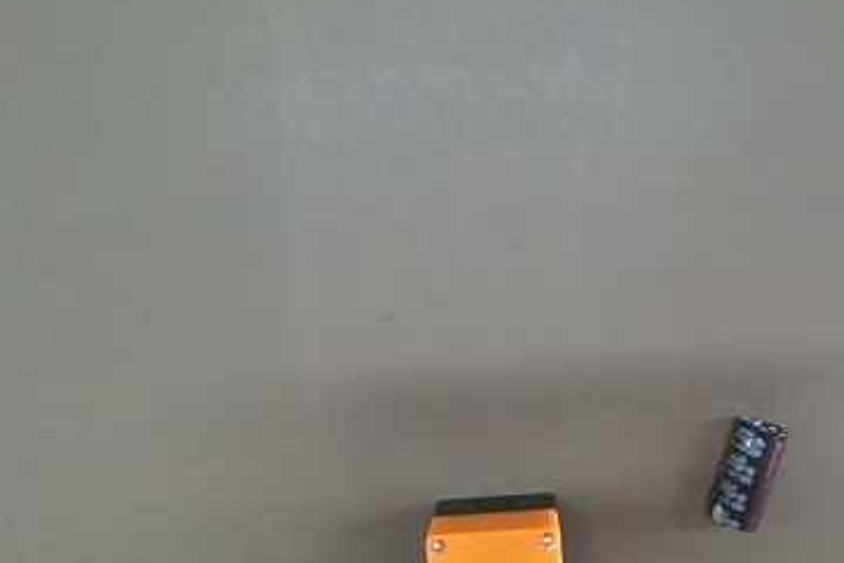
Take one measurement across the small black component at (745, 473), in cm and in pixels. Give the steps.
Physical size ≈ 6.4 cm
Opposite edges: (728, 527), (762, 420)
Apparent size = sqrt((762 - 728)^2 + (527 - 420)^2) = 112 px
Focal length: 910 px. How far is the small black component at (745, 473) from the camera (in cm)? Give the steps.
Depth = focal length * physical size / apparent size = 910 * 6.4 / 112 = 52.0 cm
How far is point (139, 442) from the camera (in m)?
0.532
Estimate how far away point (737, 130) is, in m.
0.501
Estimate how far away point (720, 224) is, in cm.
51.1
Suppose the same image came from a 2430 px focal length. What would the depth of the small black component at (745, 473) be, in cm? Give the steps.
Depth = focal length * physical size / apparent size = 2430 * 6.4 / 112 = 138.9 cm
